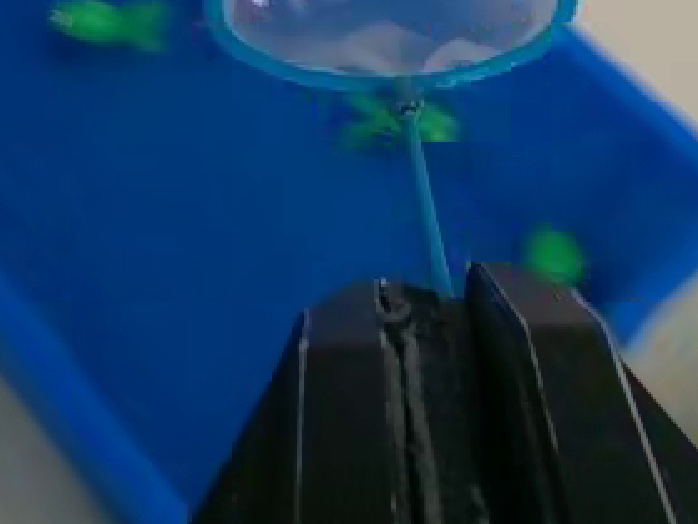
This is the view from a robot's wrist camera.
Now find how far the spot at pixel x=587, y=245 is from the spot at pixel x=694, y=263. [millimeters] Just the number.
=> 55
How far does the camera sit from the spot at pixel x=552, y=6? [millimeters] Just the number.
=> 193
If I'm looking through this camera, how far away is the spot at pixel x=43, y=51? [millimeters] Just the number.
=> 336
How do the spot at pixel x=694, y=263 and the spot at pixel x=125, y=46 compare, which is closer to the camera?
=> spot at pixel x=694, y=263
